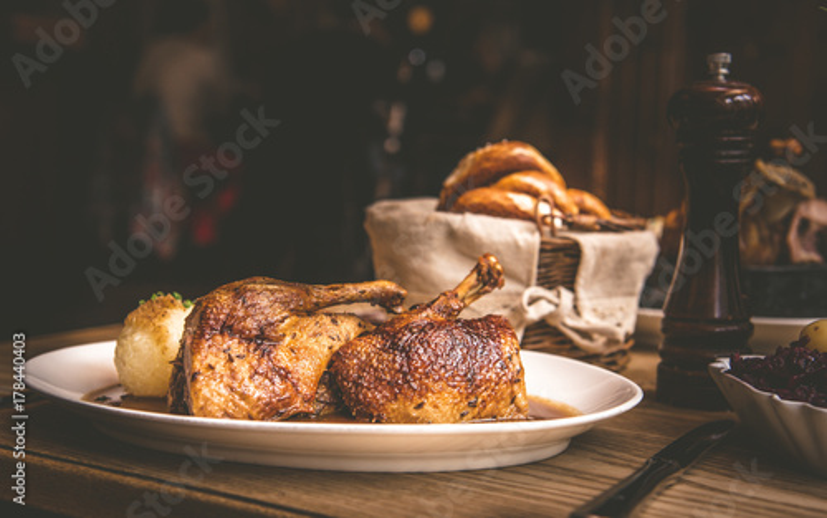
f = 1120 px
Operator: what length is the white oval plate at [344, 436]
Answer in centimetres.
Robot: ~29 cm
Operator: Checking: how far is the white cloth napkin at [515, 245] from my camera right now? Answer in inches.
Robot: ~30 in
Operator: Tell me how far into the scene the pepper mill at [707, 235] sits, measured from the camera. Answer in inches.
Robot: ~27 in
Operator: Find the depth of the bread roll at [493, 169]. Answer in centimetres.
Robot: ~88 cm
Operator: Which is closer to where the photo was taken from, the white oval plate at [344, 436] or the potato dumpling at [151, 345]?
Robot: the white oval plate
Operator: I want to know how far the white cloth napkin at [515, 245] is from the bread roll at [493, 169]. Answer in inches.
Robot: ~5 in
